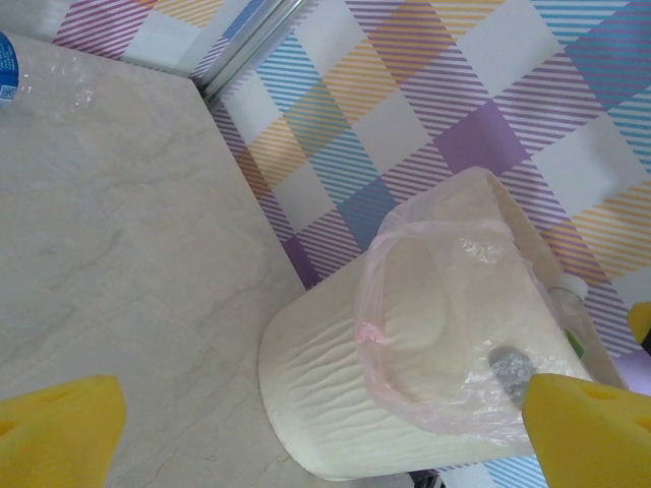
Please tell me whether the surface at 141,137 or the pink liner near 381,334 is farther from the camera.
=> surface at 141,137
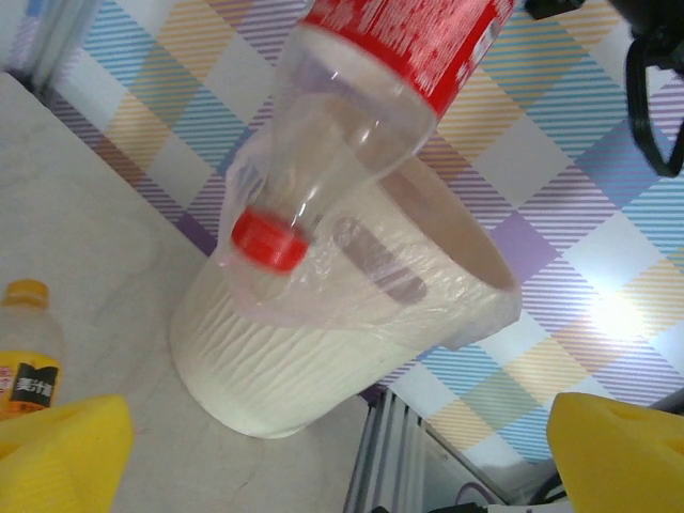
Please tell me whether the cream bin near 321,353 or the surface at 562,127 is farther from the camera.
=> surface at 562,127
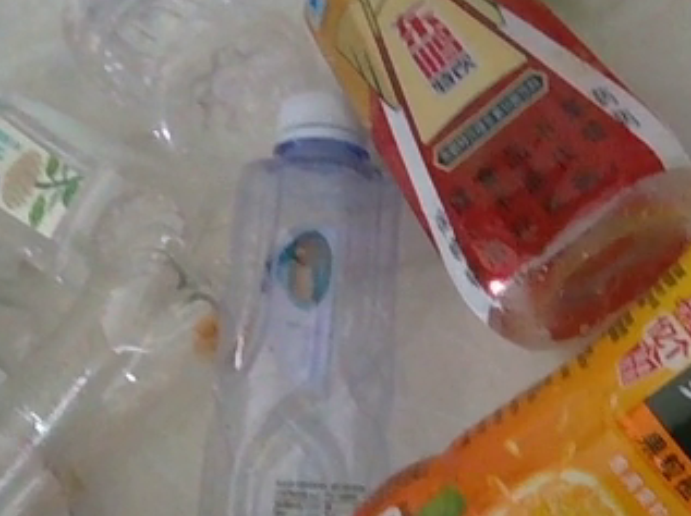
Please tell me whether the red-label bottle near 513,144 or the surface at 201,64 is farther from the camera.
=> surface at 201,64
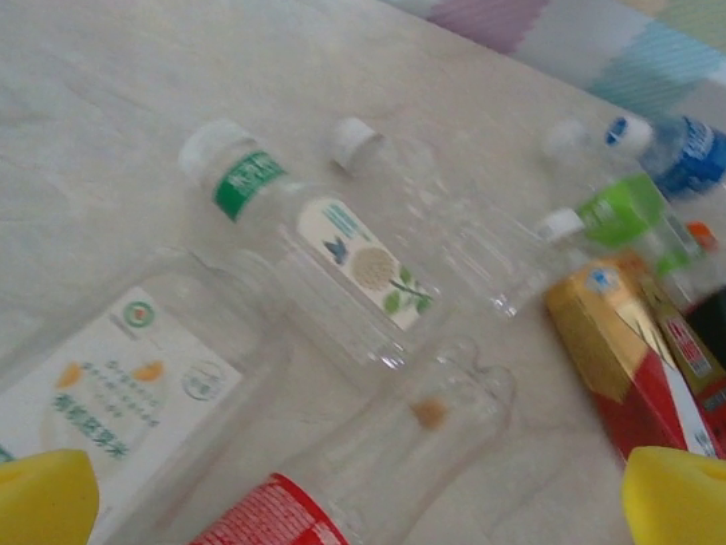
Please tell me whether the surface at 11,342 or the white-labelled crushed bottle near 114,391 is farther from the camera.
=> surface at 11,342
